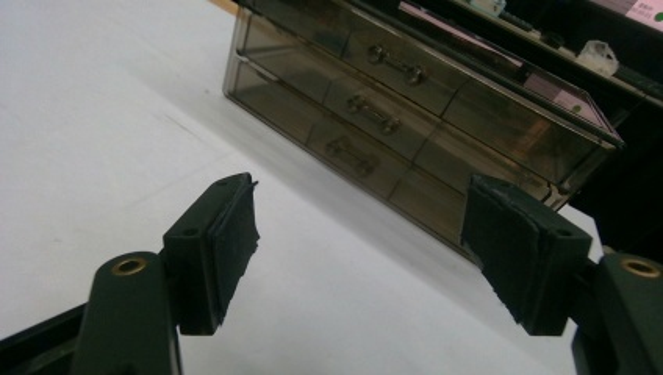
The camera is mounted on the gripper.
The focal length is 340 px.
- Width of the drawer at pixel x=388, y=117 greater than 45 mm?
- No.
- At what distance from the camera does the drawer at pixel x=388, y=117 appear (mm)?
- Approximately 207 mm.
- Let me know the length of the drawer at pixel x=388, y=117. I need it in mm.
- Approximately 67 mm.
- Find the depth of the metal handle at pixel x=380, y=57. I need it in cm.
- Approximately 19.6 cm.
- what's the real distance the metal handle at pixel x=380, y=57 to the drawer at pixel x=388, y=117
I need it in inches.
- Approximately 1.4 in.
